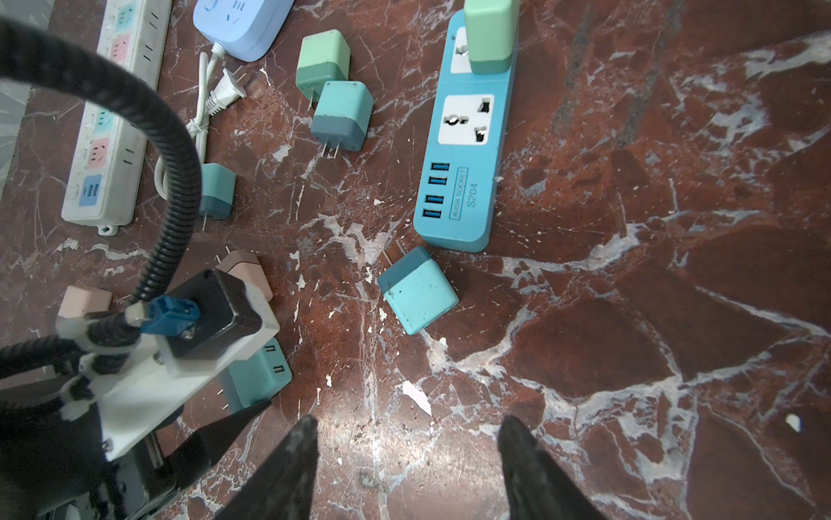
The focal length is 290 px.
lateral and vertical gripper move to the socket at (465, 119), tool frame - 4.5 cm right, 7.8 cm up
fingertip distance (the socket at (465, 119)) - 18.4 cm
